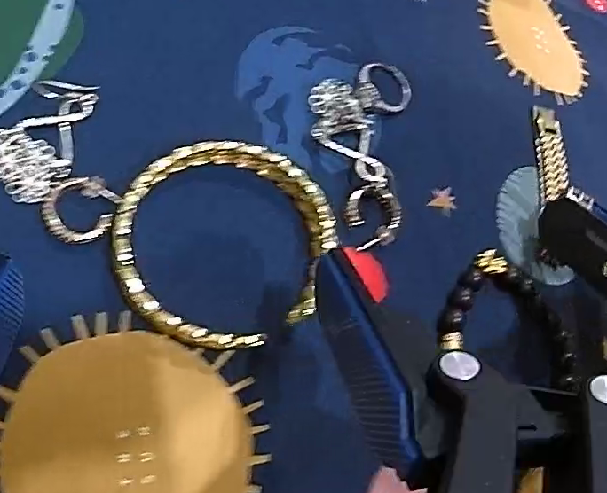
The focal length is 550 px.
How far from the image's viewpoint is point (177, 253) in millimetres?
141

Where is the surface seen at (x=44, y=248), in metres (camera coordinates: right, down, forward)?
(-0.064, 0.002, 0.127)

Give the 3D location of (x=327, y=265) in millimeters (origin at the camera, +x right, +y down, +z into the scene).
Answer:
(5, 4, 118)

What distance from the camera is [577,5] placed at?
0.262 m

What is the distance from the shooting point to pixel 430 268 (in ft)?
0.557

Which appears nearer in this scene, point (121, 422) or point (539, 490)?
point (121, 422)

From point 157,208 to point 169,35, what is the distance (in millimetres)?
59

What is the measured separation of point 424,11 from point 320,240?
0.381ft

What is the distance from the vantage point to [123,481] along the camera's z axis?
11.9 centimetres

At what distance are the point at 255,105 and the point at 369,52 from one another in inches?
2.11

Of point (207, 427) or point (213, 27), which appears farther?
point (213, 27)

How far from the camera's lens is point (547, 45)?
234 millimetres

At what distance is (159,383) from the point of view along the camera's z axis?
0.423 ft

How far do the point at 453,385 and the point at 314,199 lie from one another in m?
0.083

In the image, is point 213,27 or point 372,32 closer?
point 213,27

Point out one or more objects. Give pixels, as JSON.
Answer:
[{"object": "dark bead bracelet", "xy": [503, 293]}, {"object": "gold bangle", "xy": [219, 240]}]

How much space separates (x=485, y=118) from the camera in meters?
0.201

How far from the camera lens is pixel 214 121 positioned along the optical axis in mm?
156
